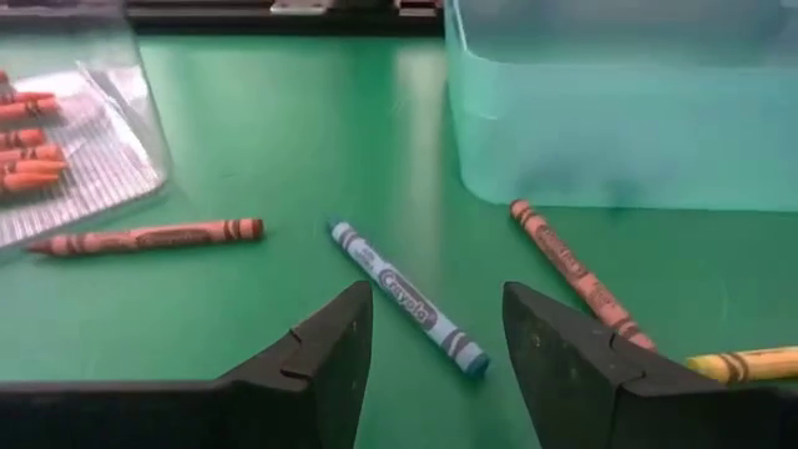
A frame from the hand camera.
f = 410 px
the blue crayon at 410,297 ahead of fingertips along the tool axis: 27 mm
